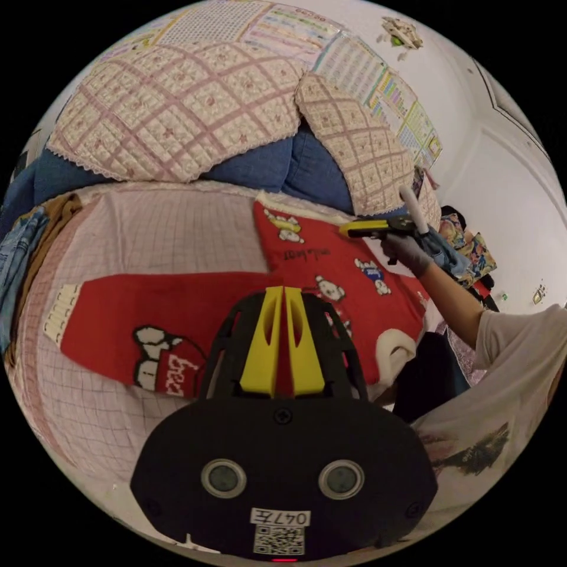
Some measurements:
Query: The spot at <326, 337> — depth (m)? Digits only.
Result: 0.082
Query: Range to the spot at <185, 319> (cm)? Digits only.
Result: 17.9
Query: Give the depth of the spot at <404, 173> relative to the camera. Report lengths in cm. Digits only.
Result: 82.2
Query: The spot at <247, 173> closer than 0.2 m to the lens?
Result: Nope.
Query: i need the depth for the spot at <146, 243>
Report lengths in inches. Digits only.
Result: 9.3
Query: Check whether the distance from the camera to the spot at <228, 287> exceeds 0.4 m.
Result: Nope.
